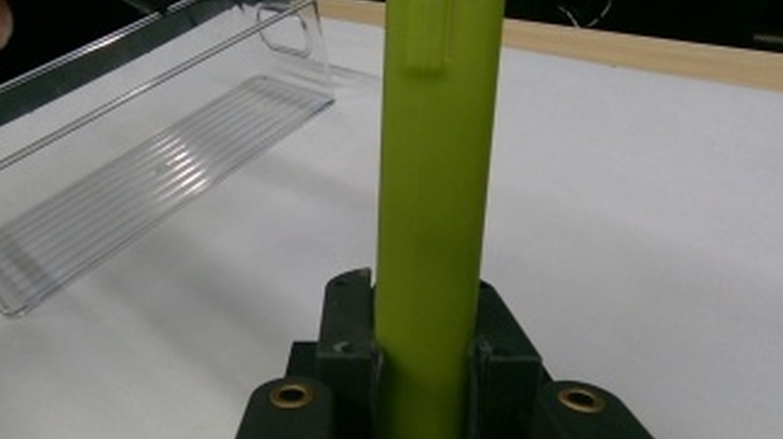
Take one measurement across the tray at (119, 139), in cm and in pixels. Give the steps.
Real size ≈ 12.0 cm
Edge pixels: (71, 54), (166, 217)
Apparent size = √((166 − 71)² + (217 − 54)²) = 189 px
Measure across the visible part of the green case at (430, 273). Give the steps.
Real size ≈ 1.5 cm
Edge pixels: (377, 271), (479, 275)
Apparent size = √((479 − 377)² + (275 − 271)²) = 102 px
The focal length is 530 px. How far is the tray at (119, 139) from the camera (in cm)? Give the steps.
Distance = focal length × real size / apparent size = 530 × 12.0 / 189 = 33.7 cm
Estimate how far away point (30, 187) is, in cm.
33.8
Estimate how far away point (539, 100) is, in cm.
33.5
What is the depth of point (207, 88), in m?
0.381
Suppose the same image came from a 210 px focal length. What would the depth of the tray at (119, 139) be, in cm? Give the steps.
Distance = focal length × real size / apparent size = 210 × 12.0 / 189 = 13.3 cm
